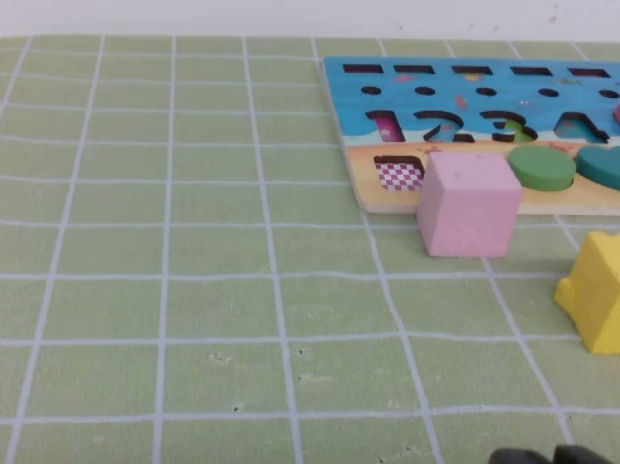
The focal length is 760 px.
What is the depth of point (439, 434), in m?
0.26
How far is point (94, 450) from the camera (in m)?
0.25
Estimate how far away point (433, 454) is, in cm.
25.6
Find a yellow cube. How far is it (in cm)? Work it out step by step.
Location: (606, 294)
Edge pixels: (604, 234), (604, 353)
Size in pixels = 353 − 234 = 119 px
Actual size ≈ 4.7 cm
Depth = focal length × actual size ÷ size in pixels = 760 × 4.7 ÷ 119 = 30.0 cm
